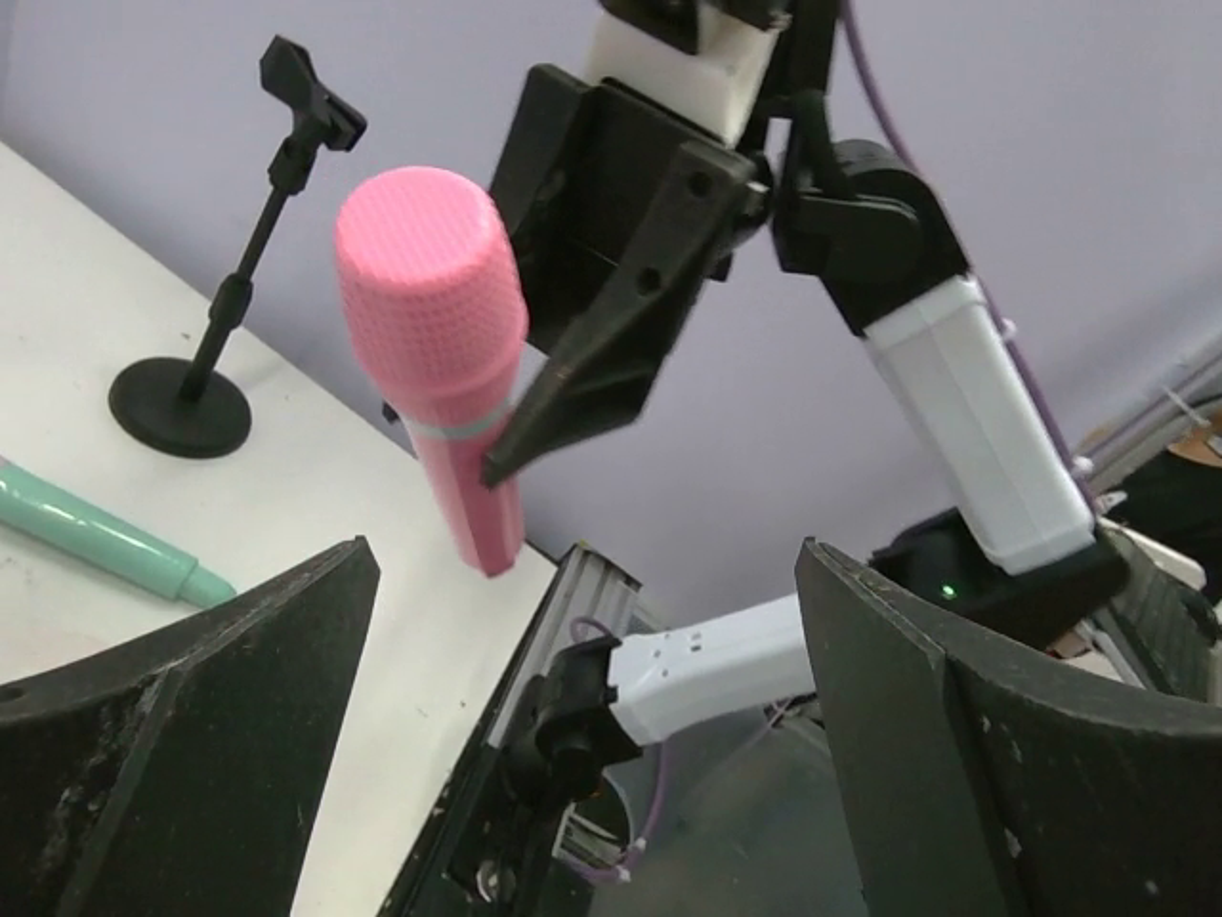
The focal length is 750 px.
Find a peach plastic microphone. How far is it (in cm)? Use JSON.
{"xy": [434, 306], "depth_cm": 16.5}
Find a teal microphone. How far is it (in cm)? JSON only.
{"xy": [35, 507], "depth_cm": 48.5}
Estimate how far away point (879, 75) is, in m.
0.597
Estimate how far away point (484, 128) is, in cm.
67.9
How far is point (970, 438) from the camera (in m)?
0.367
